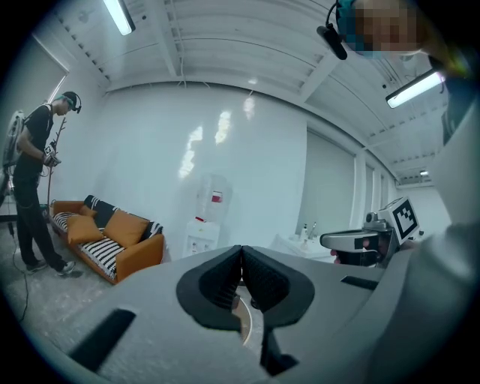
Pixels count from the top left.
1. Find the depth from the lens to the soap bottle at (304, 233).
130.0 cm.
